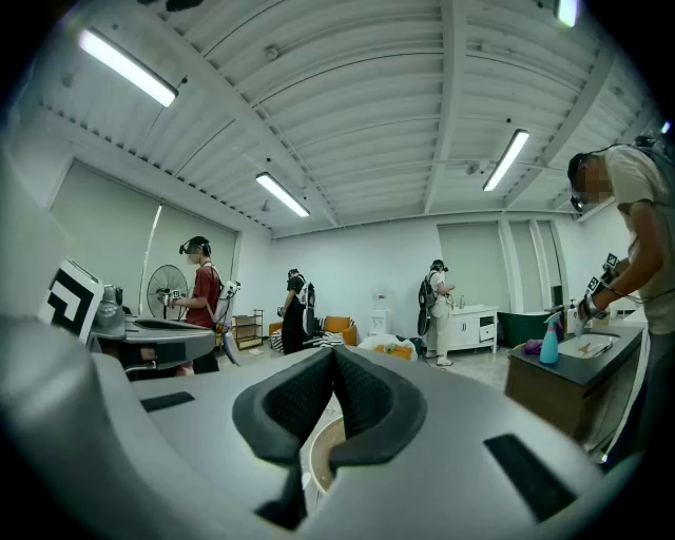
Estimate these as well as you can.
Operator: Estimate the distance from the camera to point (x=347, y=249). Report lengths in feet. Number only.
Robot: 11.1
Operator: how far away is point (x=465, y=330) from the camera in this shot
Report lengths in feet. Number only.
Robot: 6.5
Operator: Tell me if point (x=473, y=192) is farther away than point (x=455, y=244). Answer yes or no.
Robot: No
Operator: Which one is deeper in the image, point (x=415, y=199) or point (x=264, y=329)?
Robot: point (x=264, y=329)
Operator: What's the camera depth reading for point (x=462, y=287) (feet)? Number only.
Robot: 8.4
